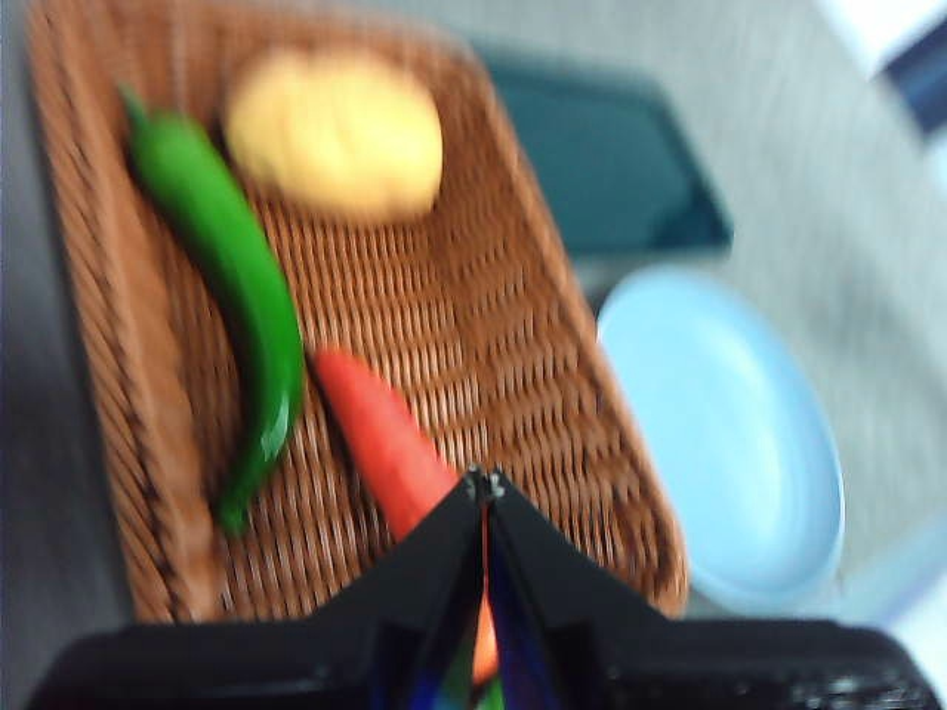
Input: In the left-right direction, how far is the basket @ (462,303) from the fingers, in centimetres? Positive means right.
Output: -1.1
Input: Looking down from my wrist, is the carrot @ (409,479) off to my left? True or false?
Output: true
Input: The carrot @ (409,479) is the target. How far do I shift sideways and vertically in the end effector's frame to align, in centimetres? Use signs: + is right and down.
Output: [-2.7, 5.6]
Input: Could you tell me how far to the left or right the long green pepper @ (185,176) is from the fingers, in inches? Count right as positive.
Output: -4.4
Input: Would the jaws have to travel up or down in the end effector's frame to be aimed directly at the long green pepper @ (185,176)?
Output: up
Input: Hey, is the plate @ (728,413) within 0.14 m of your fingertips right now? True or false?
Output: false
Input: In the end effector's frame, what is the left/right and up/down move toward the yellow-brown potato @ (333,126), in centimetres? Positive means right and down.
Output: [-6.0, -6.3]
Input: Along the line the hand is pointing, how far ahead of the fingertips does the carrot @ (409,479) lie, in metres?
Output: 0.098
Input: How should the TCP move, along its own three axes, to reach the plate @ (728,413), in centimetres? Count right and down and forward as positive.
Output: [15.2, 10.9, 26.7]
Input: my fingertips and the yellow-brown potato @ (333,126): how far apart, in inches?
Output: 7.5
